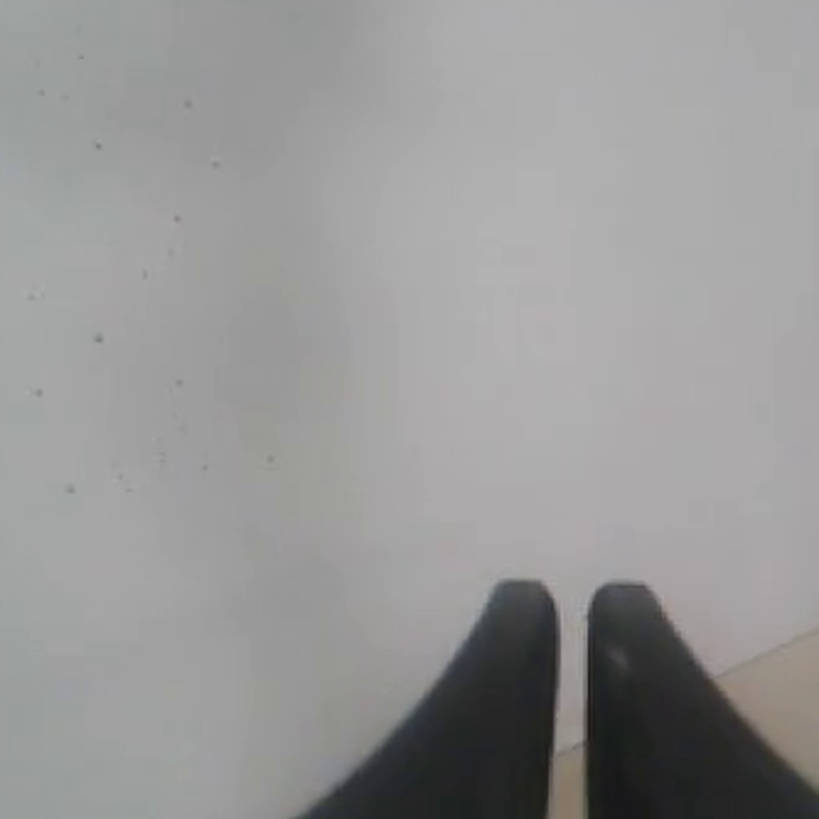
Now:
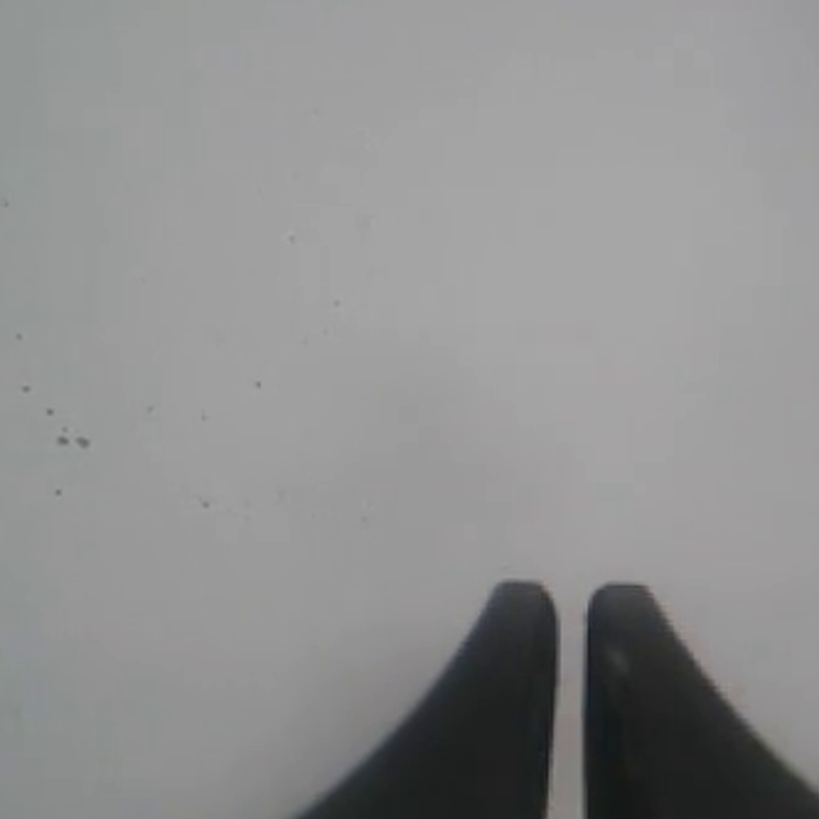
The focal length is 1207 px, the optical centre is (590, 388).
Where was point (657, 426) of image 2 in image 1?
[598, 307]
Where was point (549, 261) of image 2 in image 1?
[439, 141]
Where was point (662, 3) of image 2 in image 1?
out of view
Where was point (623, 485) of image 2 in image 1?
[565, 380]
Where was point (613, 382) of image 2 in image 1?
[539, 268]
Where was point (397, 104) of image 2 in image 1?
out of view
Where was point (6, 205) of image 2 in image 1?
out of view
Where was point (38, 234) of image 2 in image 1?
out of view
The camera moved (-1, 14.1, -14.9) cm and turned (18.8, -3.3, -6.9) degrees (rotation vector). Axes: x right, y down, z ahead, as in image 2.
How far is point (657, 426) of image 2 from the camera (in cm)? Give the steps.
Match in image 1: (598, 307)
Lens distortion: small
Without the rotation = (598, 307) rotated by (-18.8, 3.3, 6.9) degrees = (655, 716)
Shift in y = 716 - 426 = 290 px
Pixels from centre = 716 - 388 = 328 px
Depth = (focal length * move down - pixels from centre * move ahead) / shift = (1207 * 14.1 - 328 * (-14.9)) / 290 = (17018.7 - (-4887.2)) / 290 = 21905.9 / 290 = 75.5 cm
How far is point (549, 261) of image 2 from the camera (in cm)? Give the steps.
Match in image 1: (439, 141)
Lens distortion: small
Without the rotation = (439, 141) rotated by (-18.8, 3.3, 6.9) degrees = (518, 529)
Shift in y = 529 - 261 = 268 px
Pixels from centre = 529 - 388 = 141 px
Depth = (focal length * move down - pixels from centre * move ahead) / shift = (1207 * 14.1 - 141 * (-14.9)) / 268 = (17018.7 - (-2100.9)) / 268 = 19119.6 / 268 = 71.3 cm
